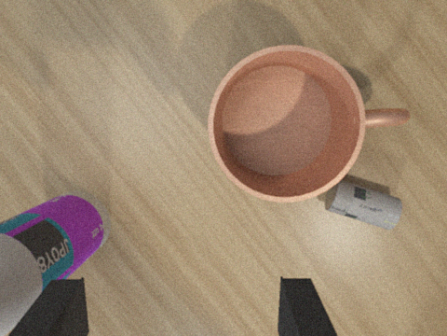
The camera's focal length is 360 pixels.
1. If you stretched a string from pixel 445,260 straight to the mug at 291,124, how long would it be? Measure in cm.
Approximately 17.0 centimetres.
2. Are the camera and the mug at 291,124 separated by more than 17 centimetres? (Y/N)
Y.
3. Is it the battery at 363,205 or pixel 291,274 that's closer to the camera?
The battery at 363,205.
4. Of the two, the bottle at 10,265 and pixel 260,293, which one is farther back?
Pixel 260,293.
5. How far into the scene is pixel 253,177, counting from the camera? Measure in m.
Approximately 0.262 metres.
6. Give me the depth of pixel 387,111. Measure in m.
Approximately 0.215 metres.
